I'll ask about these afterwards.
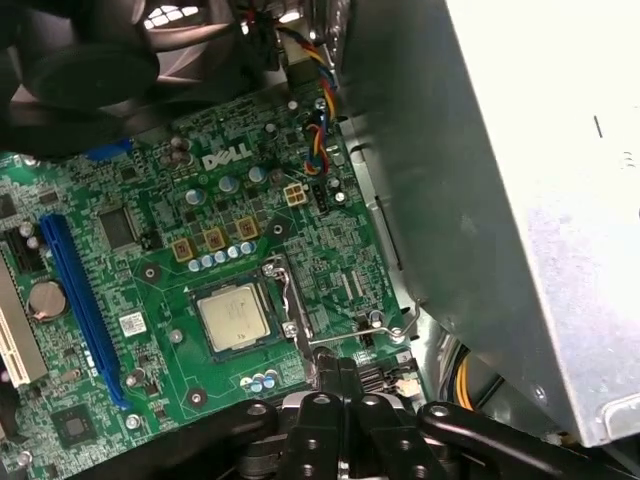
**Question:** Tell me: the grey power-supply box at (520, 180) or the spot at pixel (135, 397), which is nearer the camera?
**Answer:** The nearer to the camera, of the grey power-supply box at (520, 180) and the spot at pixel (135, 397), is the grey power-supply box at (520, 180).

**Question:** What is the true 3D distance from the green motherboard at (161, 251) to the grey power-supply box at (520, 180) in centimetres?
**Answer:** The actual distance between the green motherboard at (161, 251) and the grey power-supply box at (520, 180) is close to 19.3 cm.

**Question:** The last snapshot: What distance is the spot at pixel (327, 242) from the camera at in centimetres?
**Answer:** By my estimate, the spot at pixel (327, 242) is 22.0 cm from the camera.

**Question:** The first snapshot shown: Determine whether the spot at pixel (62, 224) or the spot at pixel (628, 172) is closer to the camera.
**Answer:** Weighing the spot at pixel (62, 224) against the spot at pixel (628, 172) for camera distance, the nearer is the spot at pixel (628, 172).

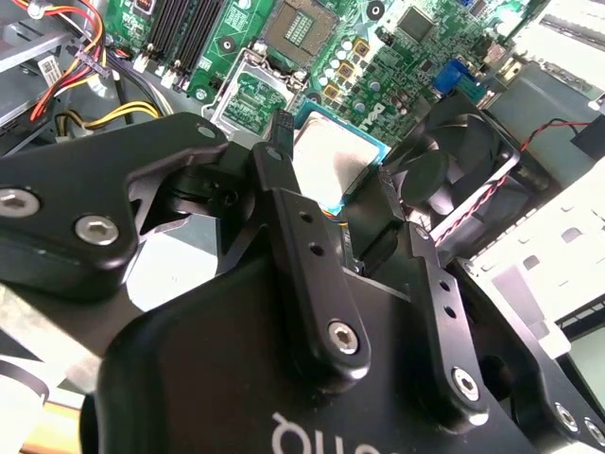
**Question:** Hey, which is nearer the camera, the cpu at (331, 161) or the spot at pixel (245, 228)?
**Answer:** The nearer to the camera, of the cpu at (331, 161) and the spot at pixel (245, 228), is the spot at pixel (245, 228).

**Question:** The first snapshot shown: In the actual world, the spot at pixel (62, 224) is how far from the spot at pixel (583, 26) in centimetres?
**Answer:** The actual distance between the spot at pixel (62, 224) and the spot at pixel (583, 26) is close to 23.8 cm.

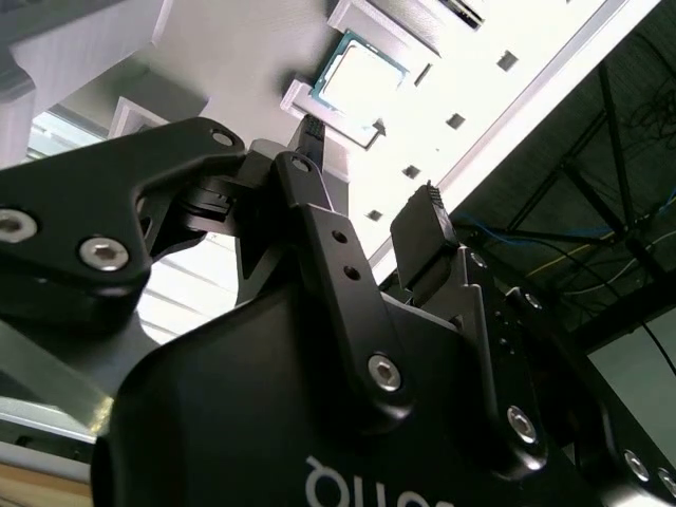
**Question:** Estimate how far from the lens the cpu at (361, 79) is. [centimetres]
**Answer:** In this image, the depth of the cpu at (361, 79) is roughly 20.9 cm.

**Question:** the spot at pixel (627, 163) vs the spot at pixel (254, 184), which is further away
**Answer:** When the spot at pixel (627, 163) and the spot at pixel (254, 184) are compared by camera distance, the farther is the spot at pixel (627, 163).

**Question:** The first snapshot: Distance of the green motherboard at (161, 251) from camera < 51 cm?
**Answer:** Yes.

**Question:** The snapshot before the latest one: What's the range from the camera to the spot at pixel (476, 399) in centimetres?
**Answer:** Measured from the camera, the spot at pixel (476, 399) is 7.2 cm away.

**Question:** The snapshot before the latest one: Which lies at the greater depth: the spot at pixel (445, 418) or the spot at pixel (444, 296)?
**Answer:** Between the spot at pixel (445, 418) and the spot at pixel (444, 296), the one lying at greater depth is the spot at pixel (444, 296).

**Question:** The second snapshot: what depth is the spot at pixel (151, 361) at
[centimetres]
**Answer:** Looking through the camera, the spot at pixel (151, 361) is about 5.5 cm away.

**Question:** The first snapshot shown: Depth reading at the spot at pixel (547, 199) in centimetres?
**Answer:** The depth of the spot at pixel (547, 199) is 7.6 cm.

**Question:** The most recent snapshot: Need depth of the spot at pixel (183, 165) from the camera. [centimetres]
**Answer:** Measured from the camera, the spot at pixel (183, 165) is 9.1 cm away.

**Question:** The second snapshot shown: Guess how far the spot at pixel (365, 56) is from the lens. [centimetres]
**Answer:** The spot at pixel (365, 56) is at a depth of 27.1 cm.

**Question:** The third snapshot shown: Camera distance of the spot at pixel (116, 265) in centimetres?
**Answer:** Measured from the camera, the spot at pixel (116, 265) is 6.4 cm away.

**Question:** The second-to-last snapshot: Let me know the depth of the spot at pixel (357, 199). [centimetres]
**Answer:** The image puts the spot at pixel (357, 199) at a depth of 15.8 cm.

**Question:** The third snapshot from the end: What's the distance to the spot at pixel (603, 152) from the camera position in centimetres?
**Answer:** The camera sees the spot at pixel (603, 152) at a depth of 7.5 cm.

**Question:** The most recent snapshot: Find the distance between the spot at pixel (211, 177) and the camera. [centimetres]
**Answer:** In camera coordinates, the spot at pixel (211, 177) has a depth of 10.2 cm.

